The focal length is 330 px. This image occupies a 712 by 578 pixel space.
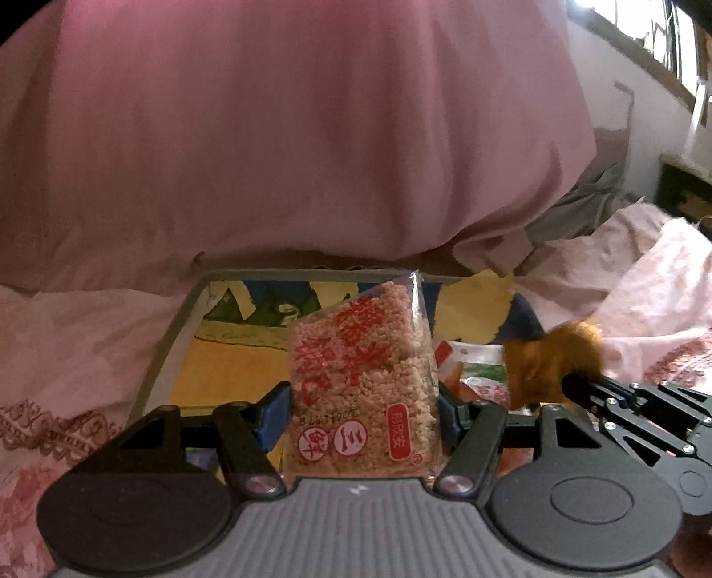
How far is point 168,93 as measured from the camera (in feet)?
1.082

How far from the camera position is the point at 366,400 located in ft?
0.407

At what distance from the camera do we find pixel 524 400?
0.245 metres

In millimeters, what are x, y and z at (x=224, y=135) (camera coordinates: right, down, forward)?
(-188, -239, 385)

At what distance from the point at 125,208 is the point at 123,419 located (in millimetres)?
353

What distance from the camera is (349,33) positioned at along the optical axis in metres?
0.293

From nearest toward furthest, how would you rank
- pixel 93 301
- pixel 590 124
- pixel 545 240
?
pixel 93 301
pixel 590 124
pixel 545 240

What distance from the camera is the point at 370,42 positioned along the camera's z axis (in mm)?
288

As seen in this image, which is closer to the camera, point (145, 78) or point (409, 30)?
point (409, 30)

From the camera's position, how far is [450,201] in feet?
1.318

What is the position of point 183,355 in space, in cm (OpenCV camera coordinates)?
(-16.5, 4.4, 27.4)

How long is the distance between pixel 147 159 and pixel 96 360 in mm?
308

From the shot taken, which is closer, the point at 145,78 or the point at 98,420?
the point at 98,420

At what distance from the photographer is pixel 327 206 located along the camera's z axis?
0.418 m

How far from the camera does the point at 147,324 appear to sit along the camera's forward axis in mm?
287

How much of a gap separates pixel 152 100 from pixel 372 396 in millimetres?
484

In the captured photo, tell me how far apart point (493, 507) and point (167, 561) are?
58mm

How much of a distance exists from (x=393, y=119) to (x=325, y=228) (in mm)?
165

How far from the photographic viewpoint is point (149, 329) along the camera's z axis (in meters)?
0.283

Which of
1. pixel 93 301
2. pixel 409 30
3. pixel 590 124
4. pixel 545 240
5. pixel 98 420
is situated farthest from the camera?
pixel 545 240

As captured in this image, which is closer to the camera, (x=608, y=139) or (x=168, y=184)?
(x=168, y=184)

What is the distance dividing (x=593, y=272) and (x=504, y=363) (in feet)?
0.830

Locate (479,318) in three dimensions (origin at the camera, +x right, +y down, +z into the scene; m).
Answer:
(0.131, 0.010, 0.345)
